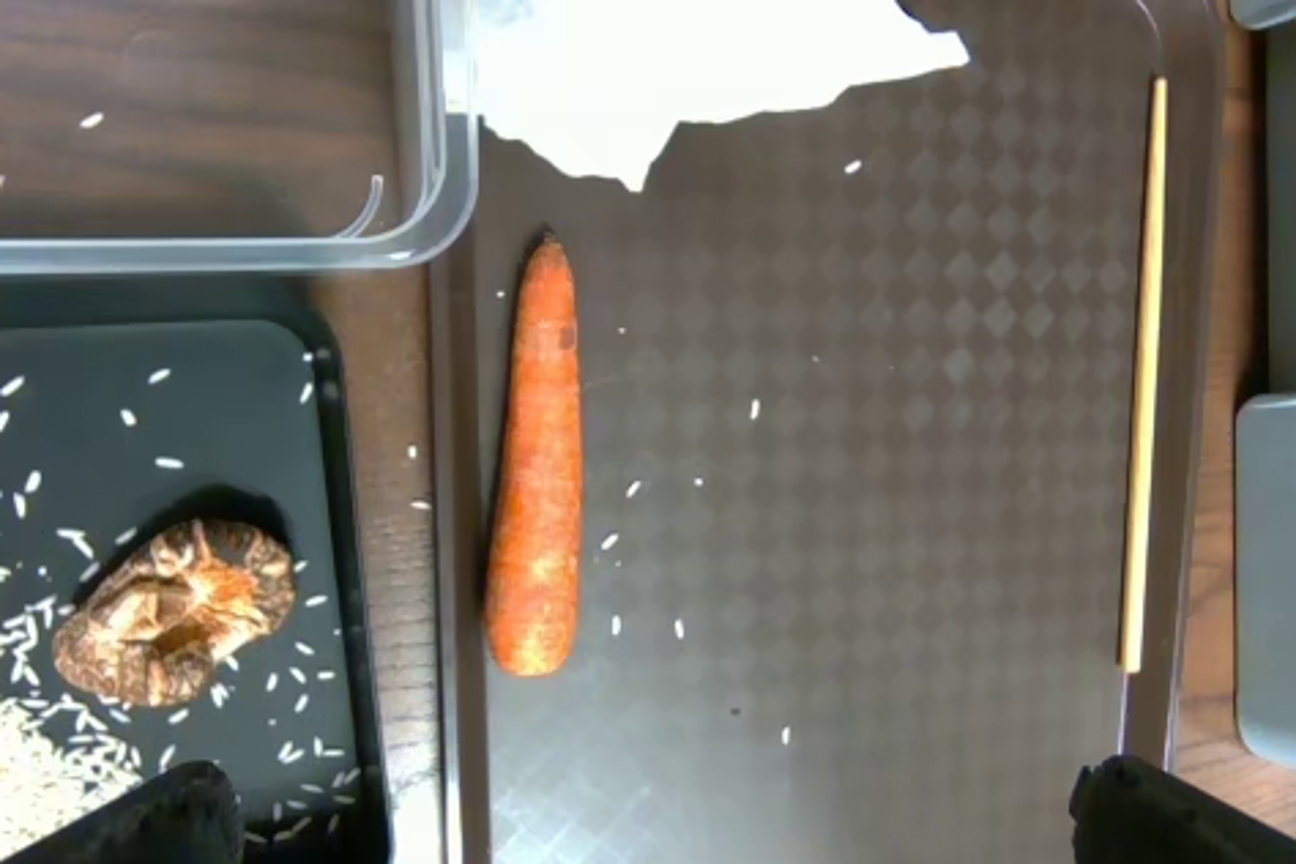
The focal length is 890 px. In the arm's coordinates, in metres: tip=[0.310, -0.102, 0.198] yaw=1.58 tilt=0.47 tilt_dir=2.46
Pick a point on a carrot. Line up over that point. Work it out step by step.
Carrot: pixel (534, 548)
Going straight down, the gripper lands at: (466, 538)
Error right in the picture ≈ 0.019 m
Error up in the picture ≈ -0.001 m
Picture right, in the arm's axes = (cos(yaw), sin(yaw)) = (cos(1.58), sin(1.58)) = (-0.009, 1.000)
Picture up, in the arm's axes = (-sin(yaw), cos(yaw)) = (-1.000, -0.009)
Move = error right × picture right + error up × picture up = 0.019 × (-0.009, 1.000) + (-0.001) × (-1.000, -0.009) = (0.001, 0.019) m
Target = tip + move = (0.310, -0.102) + (0.001, 0.019) = (0.311, -0.083) m
Distance to move = √(0.001² + 0.019²) = 0.019 m
Lined up before moving (within 0.02 m)? 0.019 < 0.02, so yes
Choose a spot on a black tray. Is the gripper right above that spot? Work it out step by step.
Black tray: pixel (91, 332)
Going straight down, the gripper lands at: (466, 538)
Error right in the picture ≈ -0.104 m
Error up in the picture ≈ 0.062 m
Picture right, in the arm's axes = (cos(yaw), sin(yaw)) = (cos(1.58), sin(1.58)) = (-0.009, 1.000)
Picture up, in the arm's axes = (-sin(yaw), cos(yaw)) = (-1.000, -0.009)
Move = error right × picture right + error up × picture up = -0.104 × (-0.009, 1.000) + 0.062 × (-1.000, -0.009) = (-0.061, -0.105) m
Target = tip + move = (0.310, -0.102) + (-0.061, -0.105) = (0.249, -0.207) m
Distance to move = √((-0.061)² + (-0.105)²) = 0.121 m
Lined up (within 0.02 m)? 0.121 ≥ 0.02, so no
